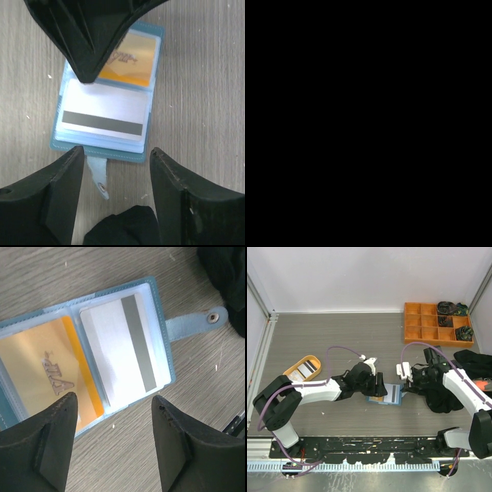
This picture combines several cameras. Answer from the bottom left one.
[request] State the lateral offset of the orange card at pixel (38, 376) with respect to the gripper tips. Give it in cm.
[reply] 5.1 to the left
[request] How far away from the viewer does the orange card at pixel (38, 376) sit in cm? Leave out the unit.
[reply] 15.1
